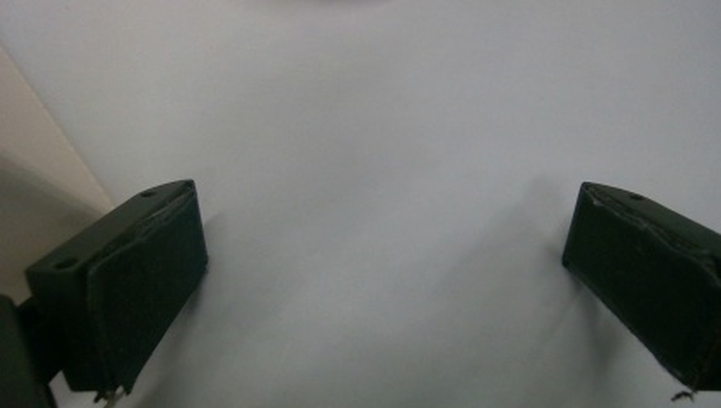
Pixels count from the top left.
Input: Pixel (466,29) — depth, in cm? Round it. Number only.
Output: 13
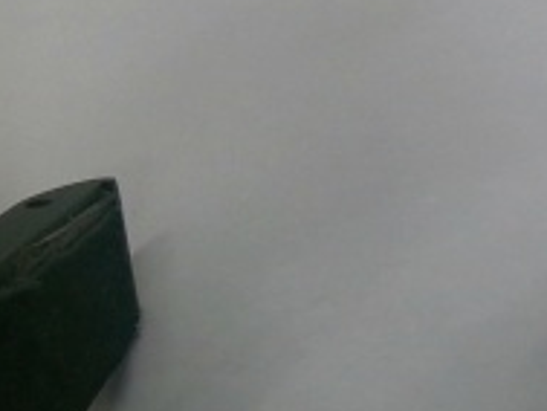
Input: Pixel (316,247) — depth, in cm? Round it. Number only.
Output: 9
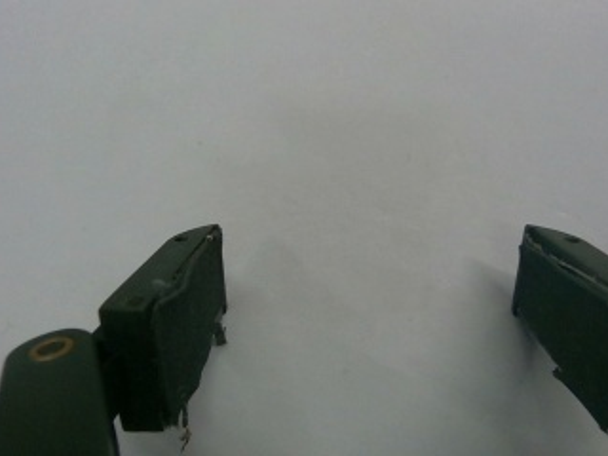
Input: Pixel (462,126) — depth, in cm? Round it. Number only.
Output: 13
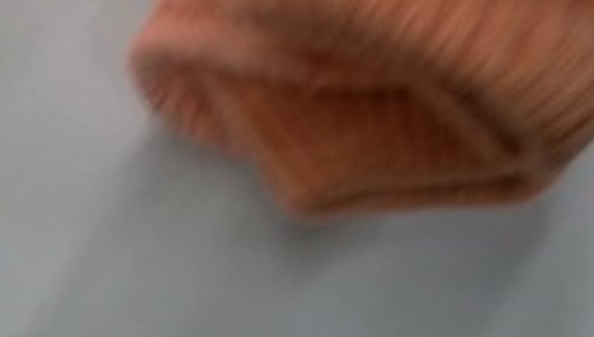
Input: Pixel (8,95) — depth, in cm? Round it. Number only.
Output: 16
